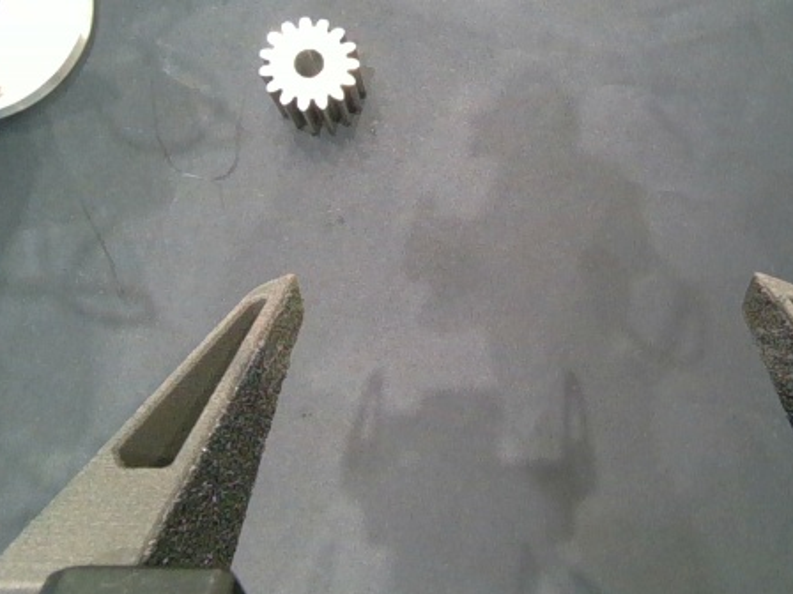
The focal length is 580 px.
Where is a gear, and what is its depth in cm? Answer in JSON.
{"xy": [314, 87], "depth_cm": 28.8}
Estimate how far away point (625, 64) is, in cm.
32.9
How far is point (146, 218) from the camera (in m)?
0.307
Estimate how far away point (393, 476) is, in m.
0.298
